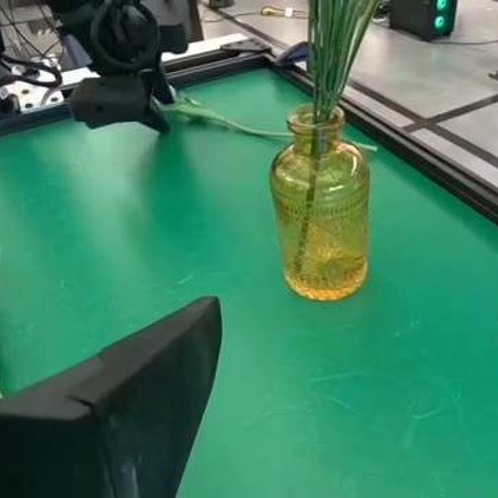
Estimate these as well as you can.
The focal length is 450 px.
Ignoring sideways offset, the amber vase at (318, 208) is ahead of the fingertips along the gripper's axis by 15.8 centimeters.
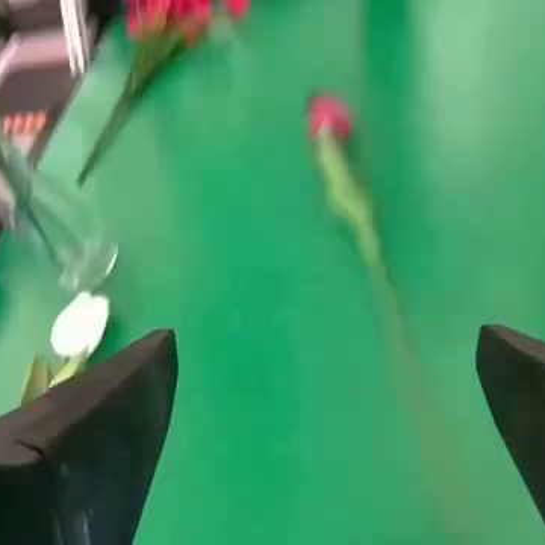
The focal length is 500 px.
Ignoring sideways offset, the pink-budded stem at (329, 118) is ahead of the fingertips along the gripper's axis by 31.6 centimeters.
